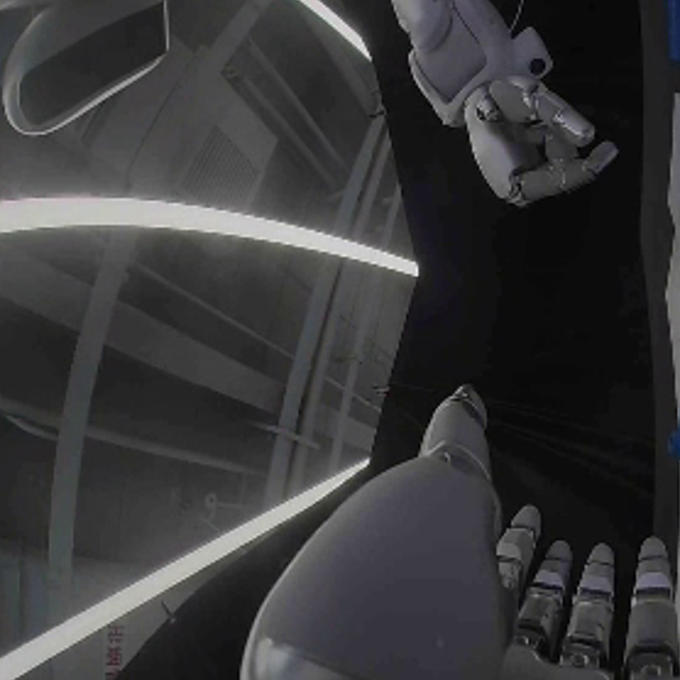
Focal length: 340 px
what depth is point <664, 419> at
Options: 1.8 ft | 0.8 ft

0.8 ft

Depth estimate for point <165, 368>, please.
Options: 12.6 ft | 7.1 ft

7.1 ft

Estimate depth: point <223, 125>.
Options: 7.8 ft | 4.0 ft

7.8 ft

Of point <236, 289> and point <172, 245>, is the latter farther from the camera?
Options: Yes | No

No

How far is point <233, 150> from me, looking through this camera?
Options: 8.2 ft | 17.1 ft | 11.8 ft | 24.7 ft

8.2 ft

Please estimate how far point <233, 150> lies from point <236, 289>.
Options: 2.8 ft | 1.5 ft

2.8 ft

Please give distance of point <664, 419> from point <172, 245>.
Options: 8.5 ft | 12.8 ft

8.5 ft

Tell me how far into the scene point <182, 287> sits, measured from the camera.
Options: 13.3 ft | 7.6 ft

7.6 ft

